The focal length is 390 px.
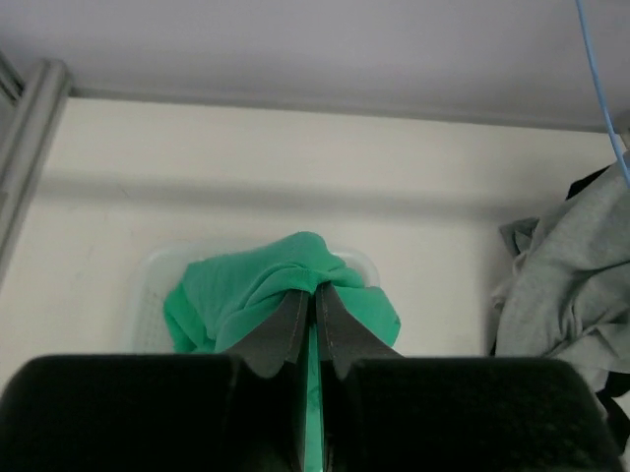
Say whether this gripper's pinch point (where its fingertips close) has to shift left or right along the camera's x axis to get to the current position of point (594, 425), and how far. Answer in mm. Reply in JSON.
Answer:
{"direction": "right", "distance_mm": 24}

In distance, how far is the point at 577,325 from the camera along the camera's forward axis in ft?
1.52

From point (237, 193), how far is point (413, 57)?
35.0cm

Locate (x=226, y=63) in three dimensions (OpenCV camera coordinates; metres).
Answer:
(-0.144, -0.284, 0.609)

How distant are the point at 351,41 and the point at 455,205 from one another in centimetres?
29.6

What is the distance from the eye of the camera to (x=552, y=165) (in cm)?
66.7

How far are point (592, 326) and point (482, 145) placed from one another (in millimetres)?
348

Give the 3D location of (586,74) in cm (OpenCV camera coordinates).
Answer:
(45.0, -28.1, 63.9)

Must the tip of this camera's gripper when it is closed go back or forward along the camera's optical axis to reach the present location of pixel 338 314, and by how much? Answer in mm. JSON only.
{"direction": "back", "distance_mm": 44}

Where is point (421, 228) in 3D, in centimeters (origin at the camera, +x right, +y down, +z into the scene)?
(15.8, -2.0, 58.4)

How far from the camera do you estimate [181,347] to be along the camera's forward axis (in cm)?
44.5

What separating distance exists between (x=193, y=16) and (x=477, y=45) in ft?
1.40

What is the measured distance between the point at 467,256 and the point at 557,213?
136mm

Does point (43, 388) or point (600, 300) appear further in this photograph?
point (600, 300)

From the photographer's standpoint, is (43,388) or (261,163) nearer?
(43,388)

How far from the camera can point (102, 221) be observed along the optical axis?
1.758 ft

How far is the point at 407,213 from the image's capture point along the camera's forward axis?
593 mm

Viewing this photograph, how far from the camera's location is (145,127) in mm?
614

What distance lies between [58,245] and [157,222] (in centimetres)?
13.1

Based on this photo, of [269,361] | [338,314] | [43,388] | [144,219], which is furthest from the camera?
[144,219]

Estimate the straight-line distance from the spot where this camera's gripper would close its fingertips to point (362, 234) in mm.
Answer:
426

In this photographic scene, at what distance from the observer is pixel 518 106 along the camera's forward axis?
2.299 feet

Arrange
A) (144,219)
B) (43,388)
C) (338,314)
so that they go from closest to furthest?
(43,388) → (338,314) → (144,219)

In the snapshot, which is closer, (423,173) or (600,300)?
(600,300)

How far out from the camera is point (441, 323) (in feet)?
1.71

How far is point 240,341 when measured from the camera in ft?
0.29

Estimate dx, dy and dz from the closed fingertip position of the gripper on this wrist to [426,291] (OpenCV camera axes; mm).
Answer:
(155, 52, 390)
